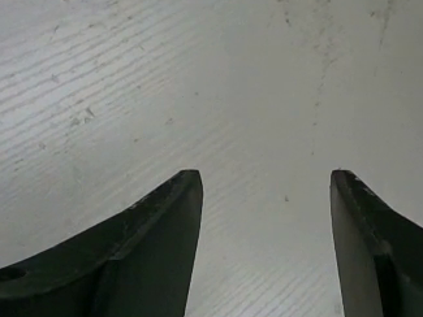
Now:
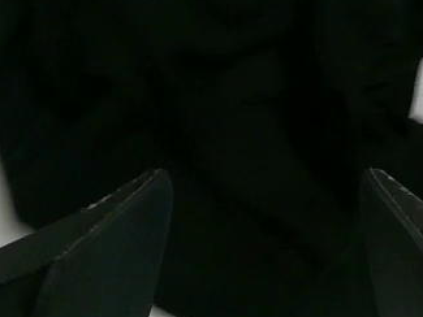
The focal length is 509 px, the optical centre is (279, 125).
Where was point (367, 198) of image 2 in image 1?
on the gripper
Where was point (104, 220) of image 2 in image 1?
on the gripper
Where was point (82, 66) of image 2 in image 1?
out of view
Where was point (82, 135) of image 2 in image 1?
out of view
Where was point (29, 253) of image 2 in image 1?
on the gripper
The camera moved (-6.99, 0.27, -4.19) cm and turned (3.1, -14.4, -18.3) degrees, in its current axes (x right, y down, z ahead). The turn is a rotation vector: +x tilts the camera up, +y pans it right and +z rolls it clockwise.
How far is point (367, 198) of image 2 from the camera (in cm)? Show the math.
Match in image 1: it moves with the camera, so can't triangulate
Estimated depth ≈ 14.0 cm
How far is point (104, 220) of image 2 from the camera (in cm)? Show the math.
Match in image 1: it moves with the camera, so can't triangulate
Estimated depth ≈ 10.2 cm
